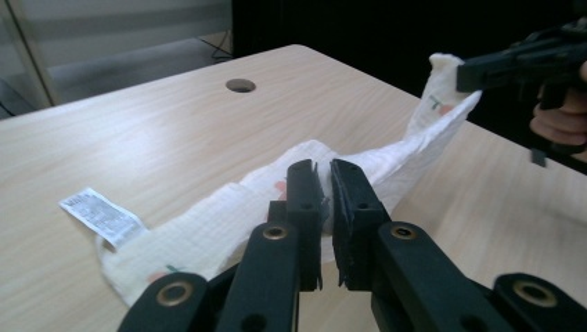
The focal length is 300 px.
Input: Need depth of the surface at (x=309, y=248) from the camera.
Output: 0.079 meters
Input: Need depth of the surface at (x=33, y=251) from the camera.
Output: 0.243 meters
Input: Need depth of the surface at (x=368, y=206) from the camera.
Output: 0.078 meters
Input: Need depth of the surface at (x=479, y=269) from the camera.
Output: 0.296 meters
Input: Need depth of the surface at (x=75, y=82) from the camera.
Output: 1.588 meters
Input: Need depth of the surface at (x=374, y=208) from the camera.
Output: 0.077 meters
